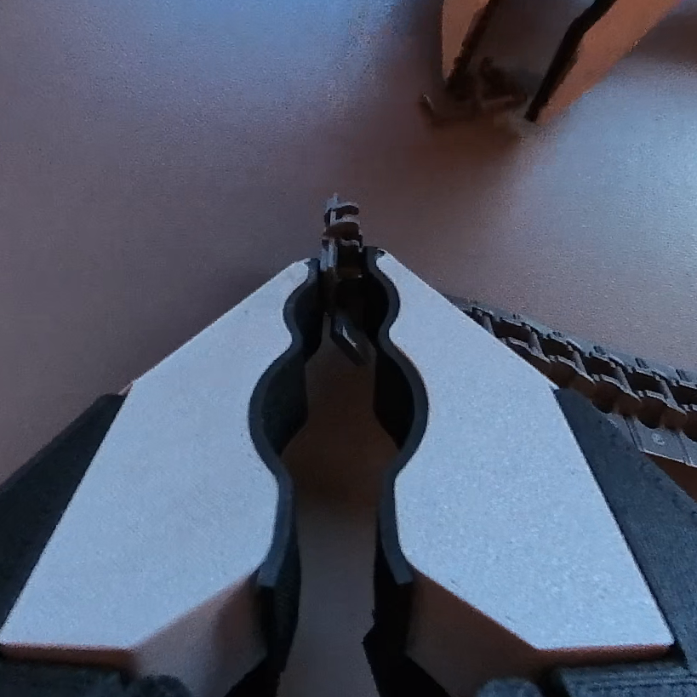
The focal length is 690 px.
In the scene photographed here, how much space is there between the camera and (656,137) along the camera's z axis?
212mm

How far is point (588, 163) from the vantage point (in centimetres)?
20.2

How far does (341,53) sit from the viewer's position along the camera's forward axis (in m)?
0.193

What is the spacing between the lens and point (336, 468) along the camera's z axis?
0.510ft

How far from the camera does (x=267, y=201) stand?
17.3cm

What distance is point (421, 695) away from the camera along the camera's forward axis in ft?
0.472

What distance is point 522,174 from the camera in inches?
7.67

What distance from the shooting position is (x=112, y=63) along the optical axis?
17.5 cm

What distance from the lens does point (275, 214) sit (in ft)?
0.564
